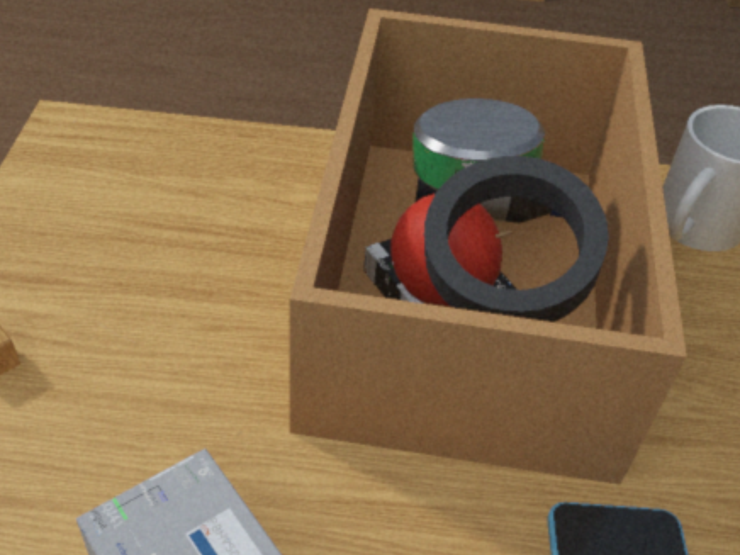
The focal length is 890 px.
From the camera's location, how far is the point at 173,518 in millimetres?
417

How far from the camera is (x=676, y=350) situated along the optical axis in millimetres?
444

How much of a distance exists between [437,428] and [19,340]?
0.278 metres

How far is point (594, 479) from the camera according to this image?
1.727ft

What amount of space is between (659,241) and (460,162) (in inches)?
5.11

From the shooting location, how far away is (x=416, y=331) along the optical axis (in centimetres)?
45.5

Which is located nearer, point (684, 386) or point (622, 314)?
point (622, 314)

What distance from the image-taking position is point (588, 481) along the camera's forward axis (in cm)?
52.7

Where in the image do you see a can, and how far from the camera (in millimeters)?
(472, 136), 568 millimeters

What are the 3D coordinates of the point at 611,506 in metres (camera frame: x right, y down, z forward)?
(0.138, 0.131, 0.507)

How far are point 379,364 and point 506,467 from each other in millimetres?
114

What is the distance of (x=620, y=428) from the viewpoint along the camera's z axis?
1.604ft

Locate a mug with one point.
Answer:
(722,177)

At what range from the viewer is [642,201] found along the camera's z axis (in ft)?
1.759

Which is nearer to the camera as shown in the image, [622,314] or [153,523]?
[153,523]

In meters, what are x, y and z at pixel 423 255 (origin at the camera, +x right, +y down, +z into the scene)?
(0.032, -0.013, 0.533)

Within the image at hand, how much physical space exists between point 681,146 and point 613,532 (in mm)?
301

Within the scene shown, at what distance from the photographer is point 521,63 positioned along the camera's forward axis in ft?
2.183
